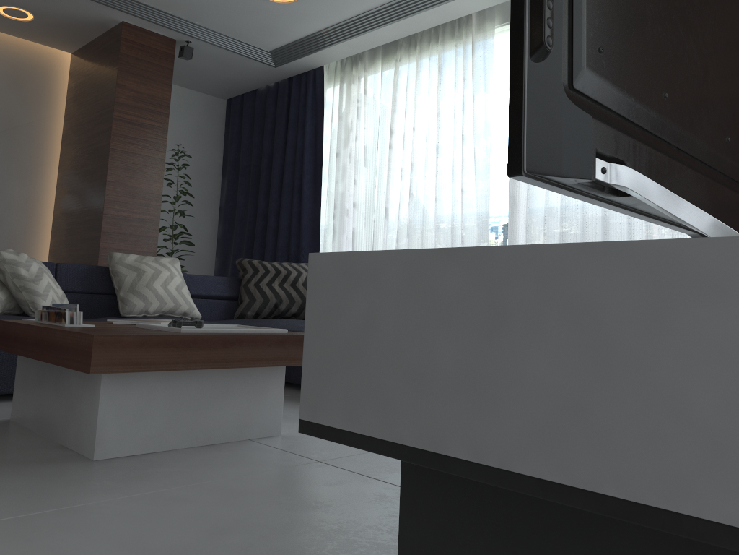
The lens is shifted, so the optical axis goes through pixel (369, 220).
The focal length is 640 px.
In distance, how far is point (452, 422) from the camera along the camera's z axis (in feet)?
1.88

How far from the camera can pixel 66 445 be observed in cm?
185

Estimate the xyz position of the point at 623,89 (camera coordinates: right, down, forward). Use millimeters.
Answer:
(313, -161, 787)

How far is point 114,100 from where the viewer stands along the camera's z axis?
4.87 meters

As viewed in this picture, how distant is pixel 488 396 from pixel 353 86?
5138 mm

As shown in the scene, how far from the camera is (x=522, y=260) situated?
0.54 m

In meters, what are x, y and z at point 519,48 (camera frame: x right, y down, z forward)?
(0.16, -0.19, 0.69)

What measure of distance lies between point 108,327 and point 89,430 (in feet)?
1.28

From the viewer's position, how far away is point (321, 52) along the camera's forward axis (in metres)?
5.40

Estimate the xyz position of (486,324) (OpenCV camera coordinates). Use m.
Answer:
(0.10, 0.09, 0.56)

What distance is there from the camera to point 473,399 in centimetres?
56

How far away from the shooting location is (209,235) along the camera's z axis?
657 centimetres

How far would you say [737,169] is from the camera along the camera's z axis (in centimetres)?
112

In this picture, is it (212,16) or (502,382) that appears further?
(212,16)

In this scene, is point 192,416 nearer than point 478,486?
No

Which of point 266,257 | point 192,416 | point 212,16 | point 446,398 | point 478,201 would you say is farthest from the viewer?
point 266,257

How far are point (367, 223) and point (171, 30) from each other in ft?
7.23

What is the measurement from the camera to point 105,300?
12.2ft

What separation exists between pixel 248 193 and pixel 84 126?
65.8 inches

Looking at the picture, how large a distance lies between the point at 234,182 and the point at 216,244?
673mm

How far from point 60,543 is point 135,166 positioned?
414 centimetres

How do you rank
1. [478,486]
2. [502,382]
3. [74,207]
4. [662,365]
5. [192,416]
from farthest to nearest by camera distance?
[74,207] > [192,416] > [478,486] > [502,382] > [662,365]

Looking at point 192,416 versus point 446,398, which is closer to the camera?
point 446,398
